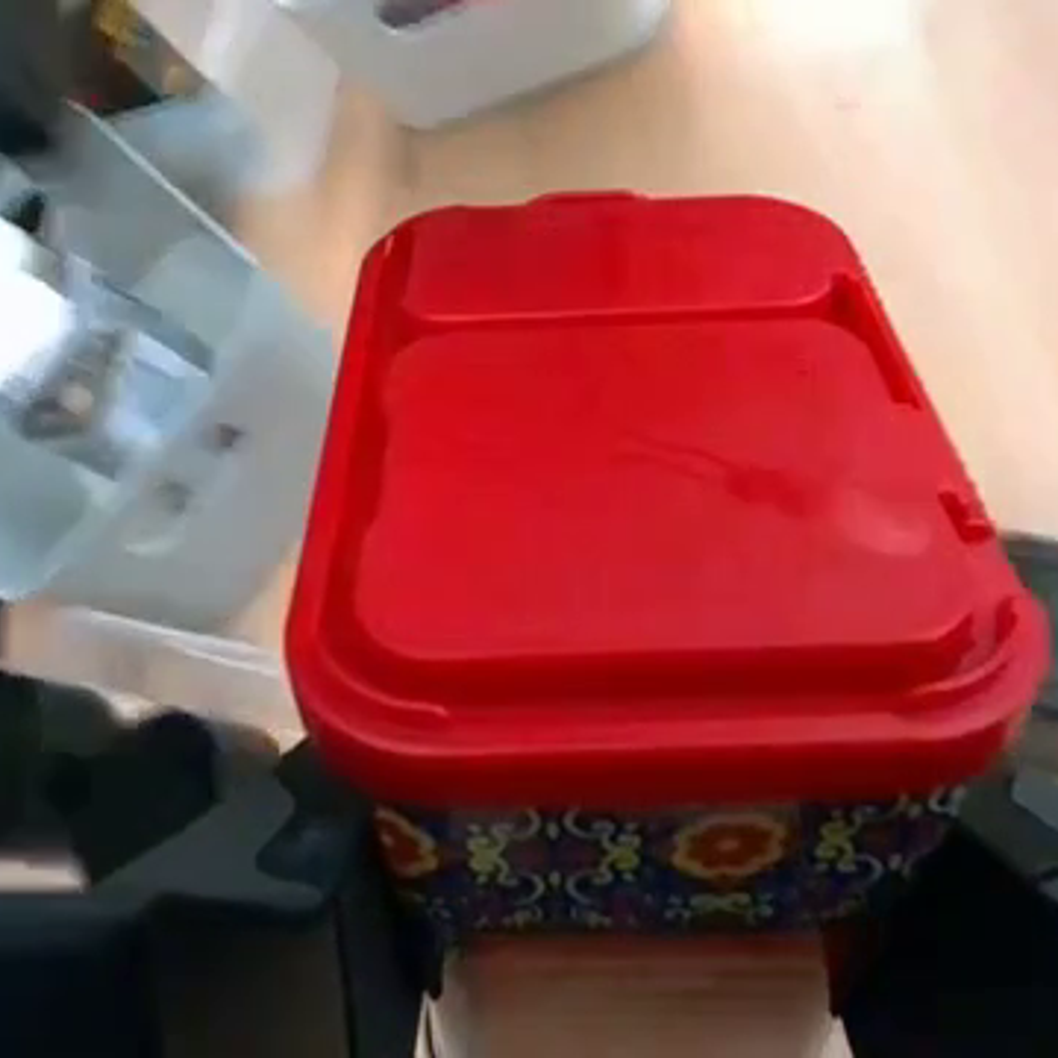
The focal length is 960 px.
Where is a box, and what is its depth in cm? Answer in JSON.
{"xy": [668, 642], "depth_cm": 5.6}
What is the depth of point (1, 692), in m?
0.235
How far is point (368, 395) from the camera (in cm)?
7.5
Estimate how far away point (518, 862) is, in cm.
6.5
